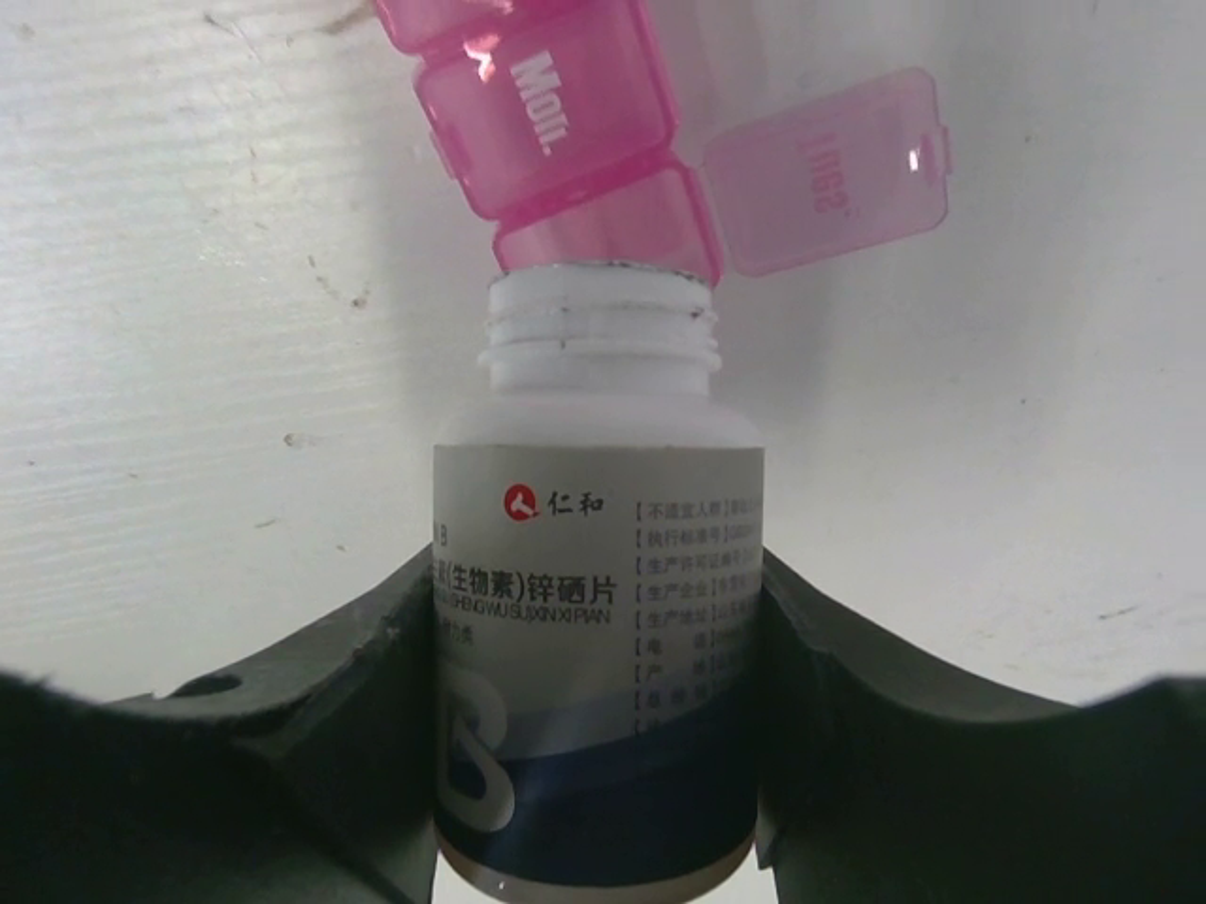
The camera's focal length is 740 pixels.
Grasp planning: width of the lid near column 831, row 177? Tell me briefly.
roughly 2.6 centimeters
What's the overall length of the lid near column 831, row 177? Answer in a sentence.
My estimate is 4.0 centimeters.
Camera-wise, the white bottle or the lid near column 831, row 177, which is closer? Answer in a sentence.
The white bottle is the nearer one.
